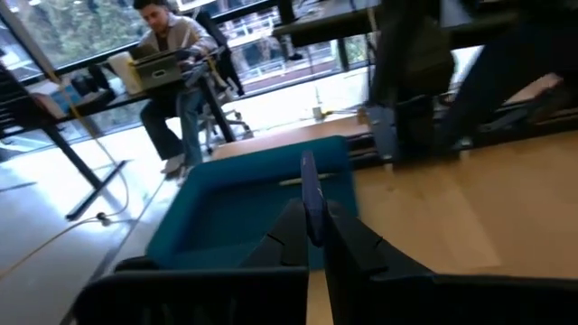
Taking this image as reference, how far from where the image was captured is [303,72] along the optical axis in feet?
10.421

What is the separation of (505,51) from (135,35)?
10.979 ft

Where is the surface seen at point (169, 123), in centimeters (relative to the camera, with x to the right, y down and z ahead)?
(-105.9, -36.9, 252.7)

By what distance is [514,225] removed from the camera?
0.313m

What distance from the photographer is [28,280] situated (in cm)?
181.9

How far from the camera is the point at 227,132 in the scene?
2207 mm

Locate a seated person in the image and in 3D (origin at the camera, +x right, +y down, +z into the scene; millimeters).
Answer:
[184,33], at (-766, -946, 2082)

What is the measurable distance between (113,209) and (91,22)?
1879 mm

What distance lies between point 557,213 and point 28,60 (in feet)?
13.627

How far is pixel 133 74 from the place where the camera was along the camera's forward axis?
163.1 cm

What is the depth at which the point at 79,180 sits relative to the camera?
2840 mm

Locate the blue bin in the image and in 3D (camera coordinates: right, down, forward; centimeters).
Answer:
(244, 217), at (-7.1, 7.7, 44.0)

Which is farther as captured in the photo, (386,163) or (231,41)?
(231,41)

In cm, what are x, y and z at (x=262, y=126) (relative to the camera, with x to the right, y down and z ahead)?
(-26.5, -35.4, 266.2)

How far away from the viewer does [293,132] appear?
61.0 cm

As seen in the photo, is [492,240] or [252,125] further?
[252,125]

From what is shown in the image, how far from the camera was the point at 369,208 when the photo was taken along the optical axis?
39.0 cm

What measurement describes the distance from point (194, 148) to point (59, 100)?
0.888 m
